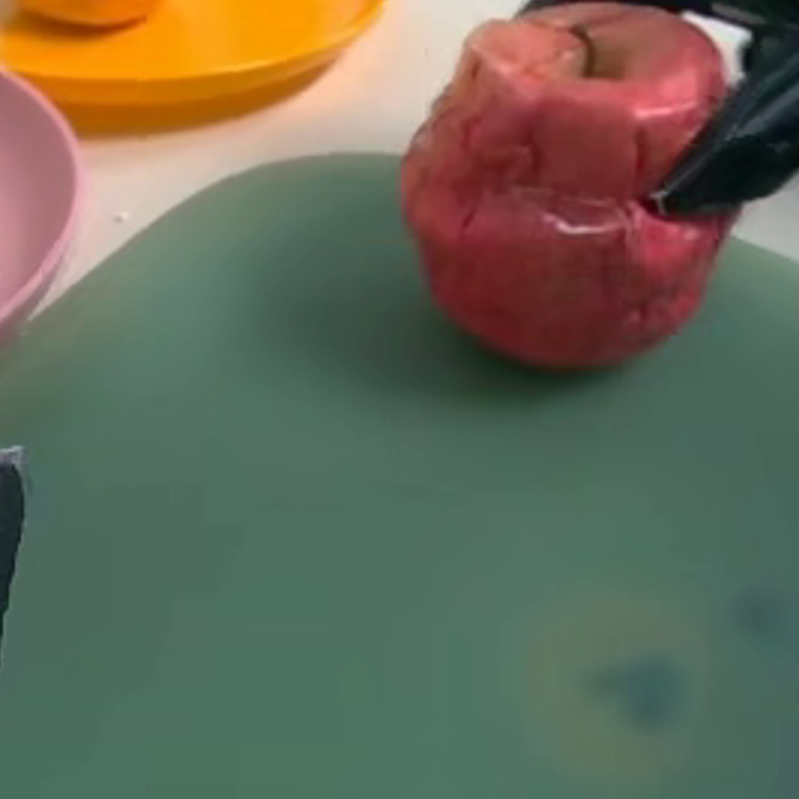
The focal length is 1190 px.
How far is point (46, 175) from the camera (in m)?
0.302
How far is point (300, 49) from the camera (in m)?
0.398
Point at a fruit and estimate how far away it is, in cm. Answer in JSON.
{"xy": [573, 106], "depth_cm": 23.0}
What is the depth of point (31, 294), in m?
0.253
